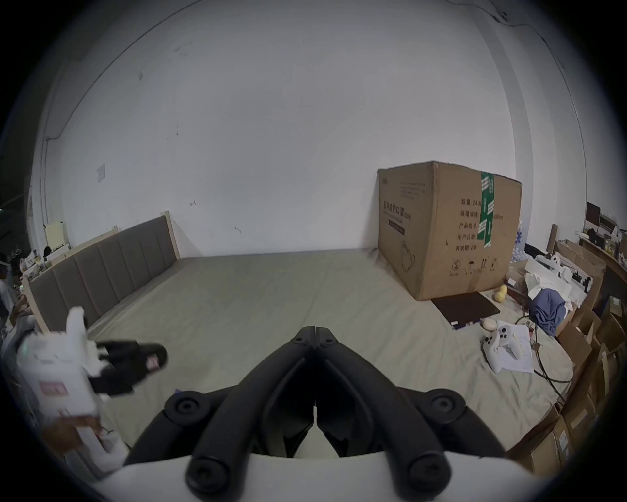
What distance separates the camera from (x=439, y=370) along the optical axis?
33.4 centimetres

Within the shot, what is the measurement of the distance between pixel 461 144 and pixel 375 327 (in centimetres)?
135.4

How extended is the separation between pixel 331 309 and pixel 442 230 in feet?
1.528

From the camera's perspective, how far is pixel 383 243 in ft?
3.469

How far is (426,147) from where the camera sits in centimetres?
93.7

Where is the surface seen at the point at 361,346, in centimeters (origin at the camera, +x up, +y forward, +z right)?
(-26.2, 45.8, 13.4)

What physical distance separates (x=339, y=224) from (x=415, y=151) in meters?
0.700

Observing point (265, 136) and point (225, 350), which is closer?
point (225, 350)

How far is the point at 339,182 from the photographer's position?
1.063 m

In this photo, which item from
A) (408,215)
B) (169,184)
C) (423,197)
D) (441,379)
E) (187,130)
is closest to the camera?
(441,379)

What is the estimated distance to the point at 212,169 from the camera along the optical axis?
104.2cm

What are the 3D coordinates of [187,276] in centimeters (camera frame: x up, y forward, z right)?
(-14.5, 93.2, -73.9)

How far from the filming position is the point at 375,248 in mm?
1175

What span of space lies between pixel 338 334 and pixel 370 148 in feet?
3.335

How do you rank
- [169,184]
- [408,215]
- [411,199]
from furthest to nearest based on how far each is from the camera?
1. [169,184]
2. [408,215]
3. [411,199]

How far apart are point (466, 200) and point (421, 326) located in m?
0.446

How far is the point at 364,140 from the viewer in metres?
0.959

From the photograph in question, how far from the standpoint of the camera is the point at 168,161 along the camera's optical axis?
1003mm

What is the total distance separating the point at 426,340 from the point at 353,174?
3.104 ft

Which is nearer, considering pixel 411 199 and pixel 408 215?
pixel 411 199

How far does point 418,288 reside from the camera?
616 millimetres

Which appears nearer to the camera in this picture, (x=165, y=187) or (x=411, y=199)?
(x=411, y=199)

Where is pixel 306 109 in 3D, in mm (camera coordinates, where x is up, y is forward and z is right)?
(843, 902, -38)
